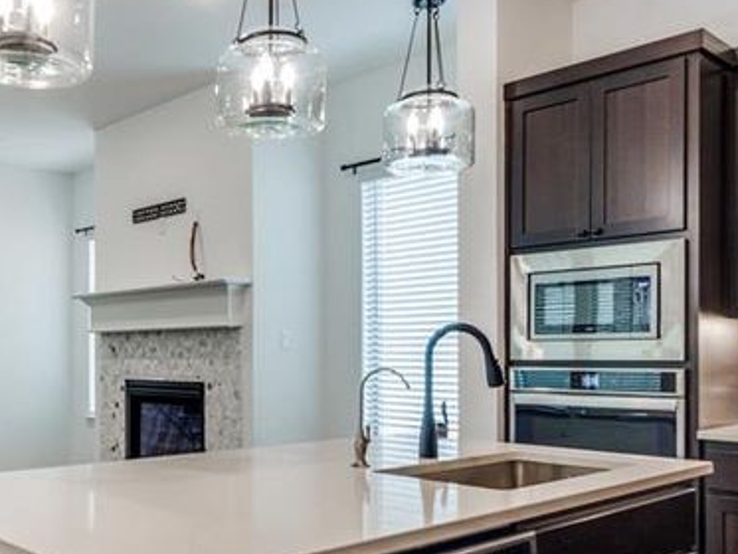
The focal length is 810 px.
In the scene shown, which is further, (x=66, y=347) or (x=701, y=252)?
(x=66, y=347)

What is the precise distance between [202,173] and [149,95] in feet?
2.34

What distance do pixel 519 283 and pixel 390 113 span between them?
1.35m

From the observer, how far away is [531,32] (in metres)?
4.31

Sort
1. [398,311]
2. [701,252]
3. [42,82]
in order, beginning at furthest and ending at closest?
[398,311]
[701,252]
[42,82]

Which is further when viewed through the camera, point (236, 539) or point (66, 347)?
point (66, 347)

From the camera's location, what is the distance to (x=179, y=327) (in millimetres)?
5616

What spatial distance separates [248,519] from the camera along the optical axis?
4.84ft

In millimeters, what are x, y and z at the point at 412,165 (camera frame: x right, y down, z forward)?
(121, -365, 2886)

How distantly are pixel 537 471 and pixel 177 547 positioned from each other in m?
1.57

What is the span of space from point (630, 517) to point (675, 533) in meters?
0.32

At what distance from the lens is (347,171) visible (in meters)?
5.56

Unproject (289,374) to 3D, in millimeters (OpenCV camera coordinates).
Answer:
(-558, 672, 5381)

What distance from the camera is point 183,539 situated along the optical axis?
128 centimetres

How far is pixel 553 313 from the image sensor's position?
383 cm

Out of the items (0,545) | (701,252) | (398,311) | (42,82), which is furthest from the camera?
(398,311)

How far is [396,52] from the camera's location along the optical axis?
5.17 meters

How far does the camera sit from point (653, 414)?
350 centimetres

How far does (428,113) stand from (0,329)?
19.2ft

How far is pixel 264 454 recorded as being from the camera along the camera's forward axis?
251 centimetres

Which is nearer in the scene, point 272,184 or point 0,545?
point 0,545

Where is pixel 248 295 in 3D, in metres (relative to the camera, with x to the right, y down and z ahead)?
(-0.82, 0.14, 5.27)

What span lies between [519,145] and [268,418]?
2.35 m
